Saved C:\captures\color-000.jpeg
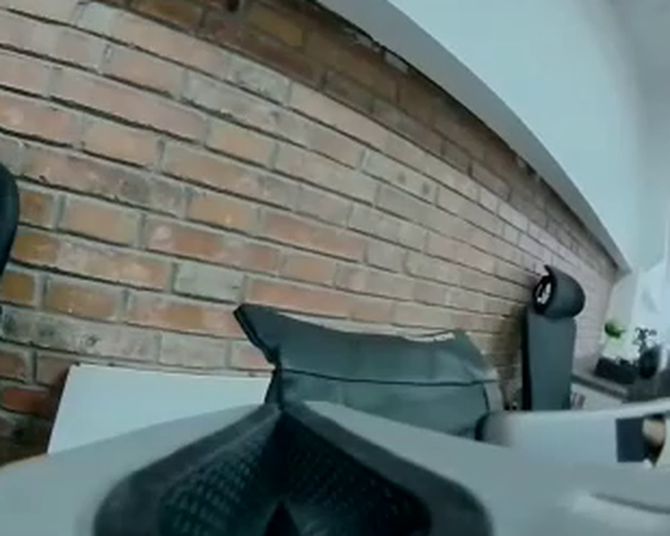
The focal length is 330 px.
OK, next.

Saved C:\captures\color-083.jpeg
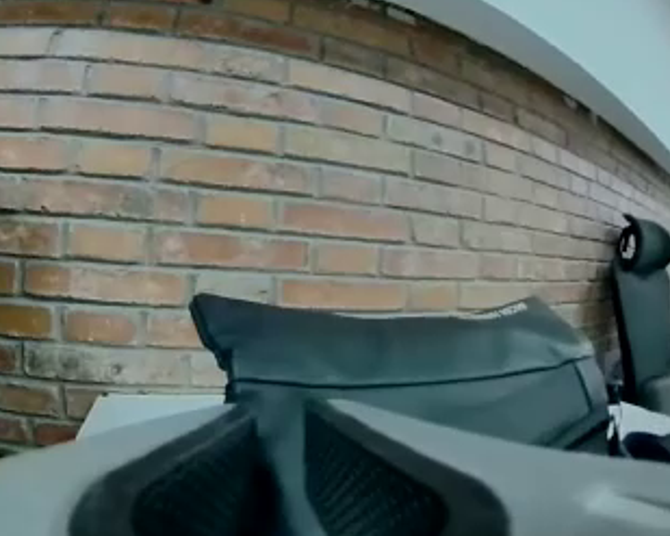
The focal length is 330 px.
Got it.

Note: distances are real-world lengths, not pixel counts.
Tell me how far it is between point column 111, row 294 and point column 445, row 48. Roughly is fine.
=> Looks like 74 cm.
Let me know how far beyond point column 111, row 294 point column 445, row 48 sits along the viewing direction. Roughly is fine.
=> 21 cm farther.
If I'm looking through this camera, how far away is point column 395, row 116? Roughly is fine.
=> It's roughly 54 cm from the lens.
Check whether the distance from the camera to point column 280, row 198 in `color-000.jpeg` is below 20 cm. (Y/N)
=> N
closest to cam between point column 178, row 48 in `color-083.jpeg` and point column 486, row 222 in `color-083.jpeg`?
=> Should be point column 178, row 48 in `color-083.jpeg`.
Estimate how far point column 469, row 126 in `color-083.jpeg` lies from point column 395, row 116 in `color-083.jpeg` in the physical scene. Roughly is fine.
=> Approximately 18 cm.
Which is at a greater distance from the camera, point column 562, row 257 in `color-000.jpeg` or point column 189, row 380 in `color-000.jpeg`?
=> Point column 562, row 257 in `color-000.jpeg` is more distant.
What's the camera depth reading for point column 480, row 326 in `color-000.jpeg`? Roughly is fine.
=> It's 96 cm away.
